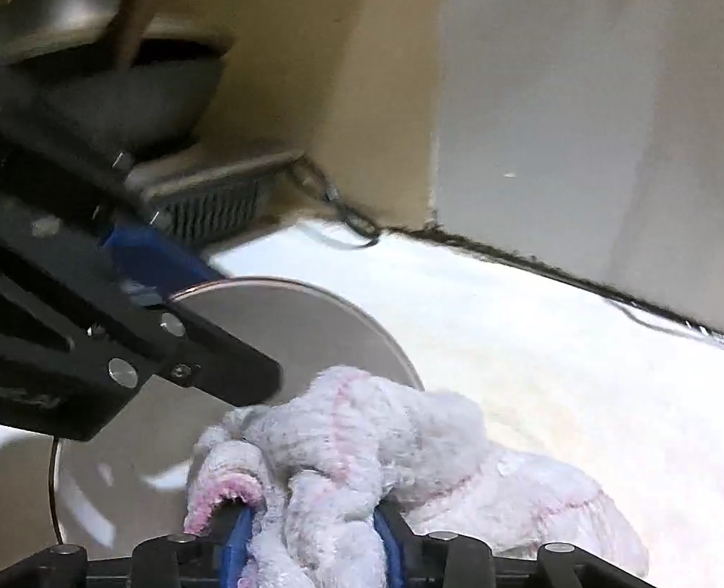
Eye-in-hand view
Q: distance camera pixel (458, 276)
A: 46.6 centimeters
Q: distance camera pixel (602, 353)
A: 36.0 centimeters
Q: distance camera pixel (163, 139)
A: 46.0 centimeters
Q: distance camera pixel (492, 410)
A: 29.5 centimeters
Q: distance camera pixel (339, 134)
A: 54.8 centimeters
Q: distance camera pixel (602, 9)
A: 36.5 centimeters
